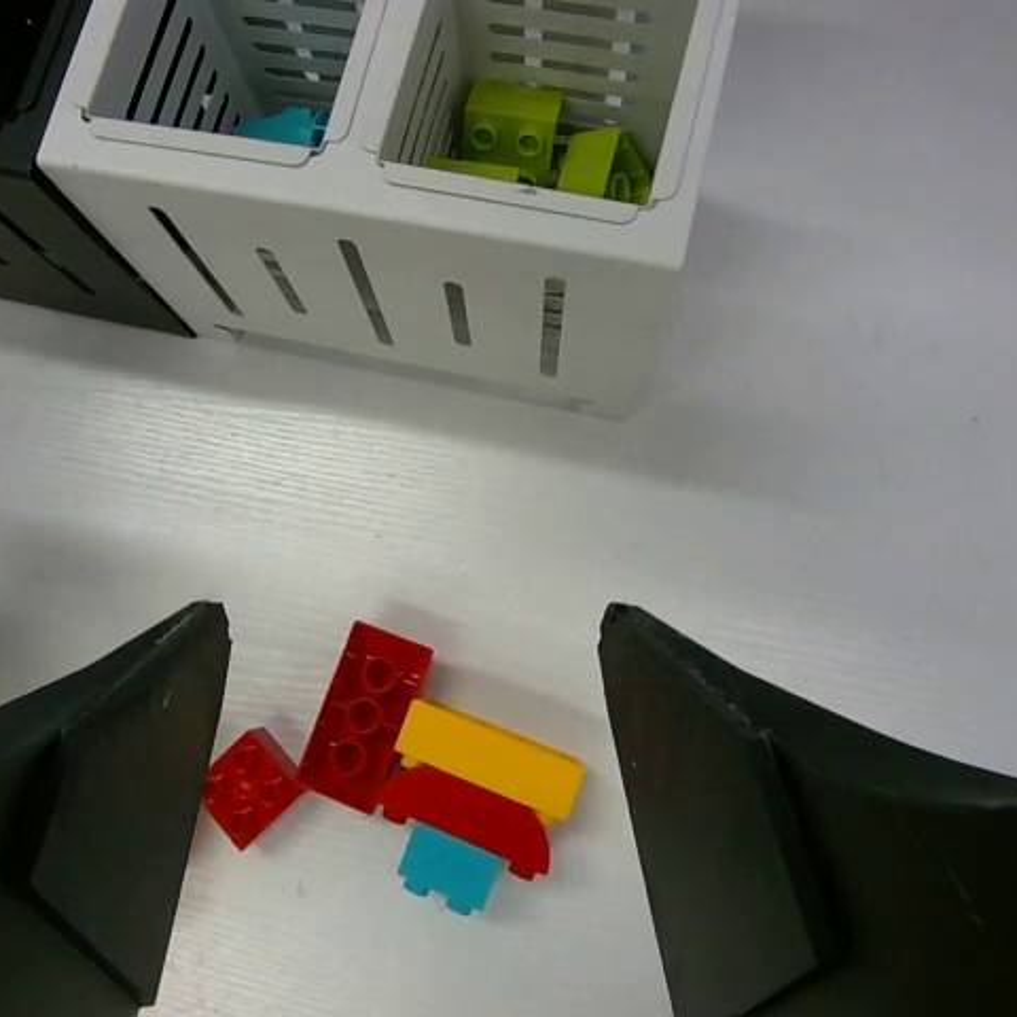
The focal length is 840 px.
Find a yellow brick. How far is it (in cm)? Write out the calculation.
Position in the image: (448, 740)
Edges: (405, 727), (574, 794)
Span in pixels = sqrt((574 - 405)^2 + (794 - 727)^2) = 182 px
Real span ≈ 6.2 cm
Distance = focal length * real span / span in pixels = 840 * 6.2 / 182 = 28.6 cm
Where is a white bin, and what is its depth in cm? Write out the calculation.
Position in the image: (344, 248)
Edges: (66, 83), (691, 212)
Span in pixels = sqrt((691 - 66)^2 + (212 - 83)^2) = 638 px
Real span ≈ 18.4 cm
Distance = focal length * real span / span in pixels = 840 * 18.4 / 638 = 24.2 cm
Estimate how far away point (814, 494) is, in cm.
31.9
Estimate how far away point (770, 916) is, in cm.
7.7
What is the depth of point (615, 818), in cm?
30.6
